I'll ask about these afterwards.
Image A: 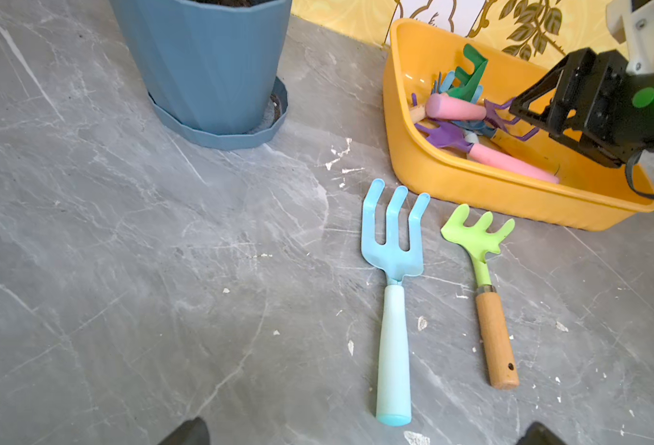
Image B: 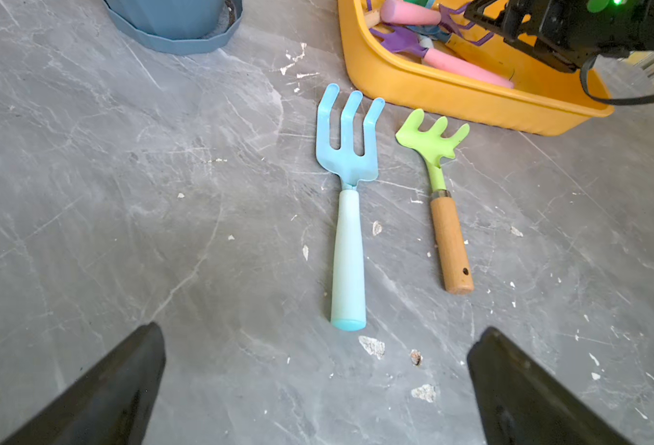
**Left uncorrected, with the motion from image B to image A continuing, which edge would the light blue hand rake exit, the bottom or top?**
bottom

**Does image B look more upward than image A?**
no

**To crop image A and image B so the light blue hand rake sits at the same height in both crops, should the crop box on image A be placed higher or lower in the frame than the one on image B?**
lower

